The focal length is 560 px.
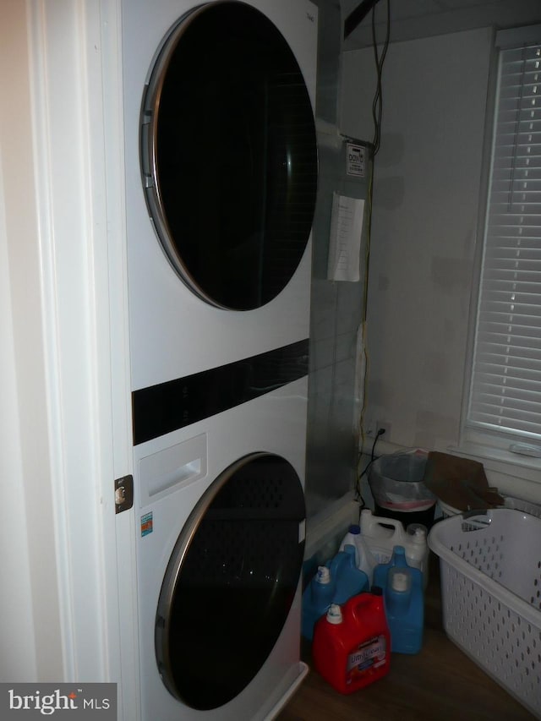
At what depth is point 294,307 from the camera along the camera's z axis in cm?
133

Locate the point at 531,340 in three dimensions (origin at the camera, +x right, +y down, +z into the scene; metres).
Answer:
(1.01, -0.08, 2.15)

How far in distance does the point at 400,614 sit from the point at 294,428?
2.69ft

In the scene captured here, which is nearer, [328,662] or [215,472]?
[215,472]

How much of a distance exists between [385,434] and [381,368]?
30cm

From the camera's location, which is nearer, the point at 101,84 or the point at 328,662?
the point at 101,84

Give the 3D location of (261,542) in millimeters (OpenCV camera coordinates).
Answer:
(-21, 423, 1299)

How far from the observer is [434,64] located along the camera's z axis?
2156mm

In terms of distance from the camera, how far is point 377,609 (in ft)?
5.42

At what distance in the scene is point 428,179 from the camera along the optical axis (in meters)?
2.25

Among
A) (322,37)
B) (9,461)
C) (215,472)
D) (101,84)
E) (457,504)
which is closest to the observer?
(101,84)

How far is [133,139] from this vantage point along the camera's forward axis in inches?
32.9

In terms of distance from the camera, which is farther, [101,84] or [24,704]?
[24,704]

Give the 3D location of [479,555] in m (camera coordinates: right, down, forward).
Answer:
(0.73, 0.68, 1.95)

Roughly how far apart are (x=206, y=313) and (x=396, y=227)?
1539 mm

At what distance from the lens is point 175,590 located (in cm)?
102

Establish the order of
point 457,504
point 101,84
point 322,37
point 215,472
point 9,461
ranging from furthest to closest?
point 457,504
point 322,37
point 215,472
point 9,461
point 101,84

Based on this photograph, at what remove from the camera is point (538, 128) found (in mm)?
2035

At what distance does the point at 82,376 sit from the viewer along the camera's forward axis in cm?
84

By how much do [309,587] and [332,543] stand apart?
240 mm

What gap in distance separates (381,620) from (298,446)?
2.08 ft

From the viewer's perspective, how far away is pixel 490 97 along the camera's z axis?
207 centimetres

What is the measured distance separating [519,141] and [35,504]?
2.04m
